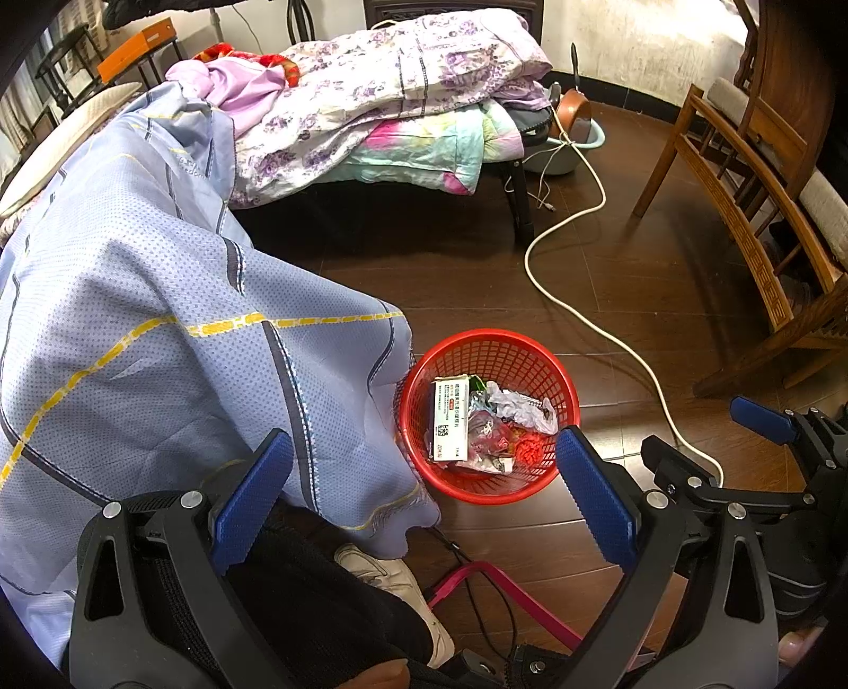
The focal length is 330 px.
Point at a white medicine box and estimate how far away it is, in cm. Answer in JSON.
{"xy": [449, 419], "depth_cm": 38.7}
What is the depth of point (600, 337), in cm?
58.1
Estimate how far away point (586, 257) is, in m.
0.668
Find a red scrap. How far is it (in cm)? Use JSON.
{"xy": [530, 451], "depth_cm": 37.3}
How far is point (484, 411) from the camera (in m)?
0.402
